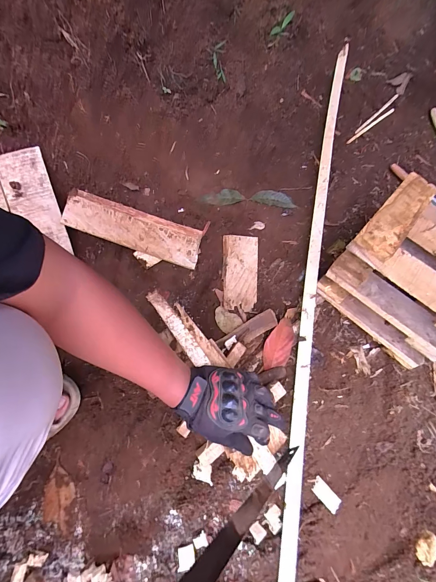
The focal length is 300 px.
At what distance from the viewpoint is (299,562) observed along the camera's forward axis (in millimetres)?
492

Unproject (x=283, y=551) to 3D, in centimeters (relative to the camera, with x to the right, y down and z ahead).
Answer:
(10.7, 42.9, 49.4)

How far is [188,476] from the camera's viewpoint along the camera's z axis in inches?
20.64

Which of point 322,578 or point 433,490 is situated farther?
point 433,490

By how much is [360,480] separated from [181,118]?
81.6 centimetres

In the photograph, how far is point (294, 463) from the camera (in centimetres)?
52.9

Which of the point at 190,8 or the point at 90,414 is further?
the point at 190,8

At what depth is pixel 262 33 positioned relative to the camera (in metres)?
0.719

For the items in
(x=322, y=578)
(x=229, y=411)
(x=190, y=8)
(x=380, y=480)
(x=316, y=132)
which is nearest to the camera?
(x=229, y=411)

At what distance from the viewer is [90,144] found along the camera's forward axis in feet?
2.132

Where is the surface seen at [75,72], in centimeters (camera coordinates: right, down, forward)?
(-28.8, -44.0, 60.6)

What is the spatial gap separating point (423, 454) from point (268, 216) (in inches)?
22.70

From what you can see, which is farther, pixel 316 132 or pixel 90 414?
pixel 316 132

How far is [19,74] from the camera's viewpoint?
0.583 meters

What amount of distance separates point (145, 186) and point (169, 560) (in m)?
0.698

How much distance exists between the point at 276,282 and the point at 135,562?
0.551 metres

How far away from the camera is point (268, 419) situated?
46.8cm

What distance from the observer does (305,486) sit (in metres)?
0.521

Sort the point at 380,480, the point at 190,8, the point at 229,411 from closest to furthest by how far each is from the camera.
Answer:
the point at 229,411 < the point at 380,480 < the point at 190,8

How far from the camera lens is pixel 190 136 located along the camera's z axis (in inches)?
27.14

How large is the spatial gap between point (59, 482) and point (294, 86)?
3.323ft

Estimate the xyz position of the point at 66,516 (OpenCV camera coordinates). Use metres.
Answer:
(-0.248, 0.368, 0.491)

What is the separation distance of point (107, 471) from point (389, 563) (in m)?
0.512
